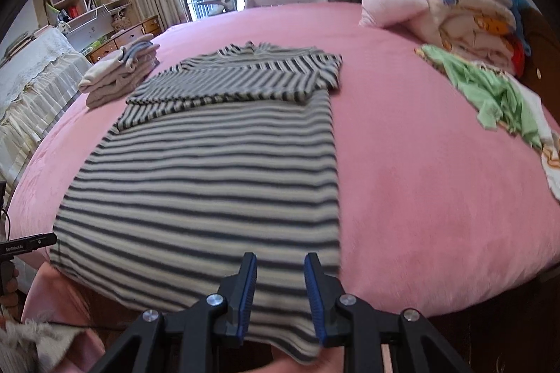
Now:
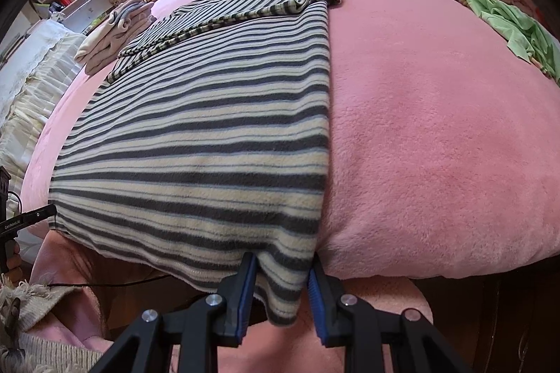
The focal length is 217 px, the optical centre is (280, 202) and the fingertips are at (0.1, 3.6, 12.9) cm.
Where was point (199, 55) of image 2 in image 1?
[220, 136]
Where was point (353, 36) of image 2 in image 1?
[352, 134]
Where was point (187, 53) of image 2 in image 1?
[207, 128]
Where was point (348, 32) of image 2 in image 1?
[348, 129]
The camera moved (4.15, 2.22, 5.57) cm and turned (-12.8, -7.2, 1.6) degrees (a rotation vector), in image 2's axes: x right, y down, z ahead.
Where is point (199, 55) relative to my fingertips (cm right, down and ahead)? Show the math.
In image 1: (220, 136)
Lens distortion: too large to triangulate
Depth by eye ≈ 18.5 cm
Right of the camera ≈ -8.9 cm
Down from the camera ≈ -16.2 cm
Offset = (right, down, depth) - fingertips = (-8.9, -16.2, 18.5) - (0.1, 3.6, 12.9) = (-9.0, -19.8, 5.6) cm
Between the fingers? no
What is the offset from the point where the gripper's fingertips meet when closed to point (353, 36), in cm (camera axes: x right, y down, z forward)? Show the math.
In image 1: (352, 134)
Lens distortion: too large to triangulate
Depth by eye ≈ 14.7 cm
Right of the camera ≈ 6.8 cm
Down from the camera ≈ -15.3 cm
Offset = (right, down, depth) - fingertips = (6.8, -15.3, 14.7) - (0.1, 3.6, 12.9) = (6.7, -18.9, 1.8) cm
Between the fingers? no
